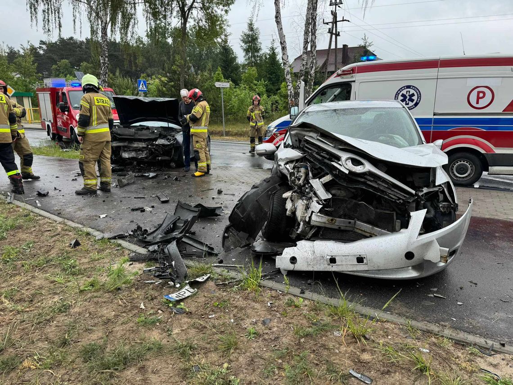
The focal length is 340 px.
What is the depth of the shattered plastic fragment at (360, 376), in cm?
208.6
